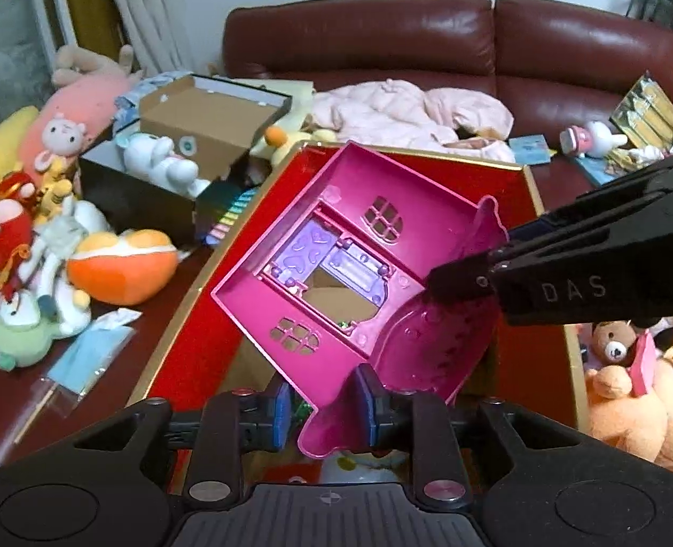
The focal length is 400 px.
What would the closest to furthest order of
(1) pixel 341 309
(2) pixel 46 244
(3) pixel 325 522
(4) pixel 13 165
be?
(3) pixel 325 522, (1) pixel 341 309, (2) pixel 46 244, (4) pixel 13 165

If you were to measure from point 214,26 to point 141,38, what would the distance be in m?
0.30

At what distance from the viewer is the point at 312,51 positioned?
3.766ft

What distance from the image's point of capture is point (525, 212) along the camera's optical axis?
1.183 ft

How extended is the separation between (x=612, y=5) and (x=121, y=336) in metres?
1.73

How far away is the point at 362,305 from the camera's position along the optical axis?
16.2 cm

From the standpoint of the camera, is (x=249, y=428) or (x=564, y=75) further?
(x=564, y=75)

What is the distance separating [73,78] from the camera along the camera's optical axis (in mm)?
941

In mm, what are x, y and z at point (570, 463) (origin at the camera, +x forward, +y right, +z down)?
(61, 45, 36)

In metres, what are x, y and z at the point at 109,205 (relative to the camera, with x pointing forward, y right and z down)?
(0.741, -0.478, -0.146)

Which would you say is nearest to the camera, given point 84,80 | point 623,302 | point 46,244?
point 623,302

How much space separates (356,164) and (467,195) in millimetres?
297

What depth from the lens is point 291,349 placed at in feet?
0.47

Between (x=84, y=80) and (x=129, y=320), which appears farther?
(x=84, y=80)

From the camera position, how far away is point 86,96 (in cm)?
90.3

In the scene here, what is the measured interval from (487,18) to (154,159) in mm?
1027

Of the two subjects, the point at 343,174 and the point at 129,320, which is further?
the point at 129,320

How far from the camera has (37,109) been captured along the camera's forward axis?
0.89 meters

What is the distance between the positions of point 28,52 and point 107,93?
2.168ft

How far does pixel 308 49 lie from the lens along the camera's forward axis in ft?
3.77

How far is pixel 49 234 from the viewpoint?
615 millimetres

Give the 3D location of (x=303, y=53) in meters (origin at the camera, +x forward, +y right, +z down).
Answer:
(1.161, -0.105, -0.714)

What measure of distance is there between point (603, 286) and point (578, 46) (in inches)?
49.45
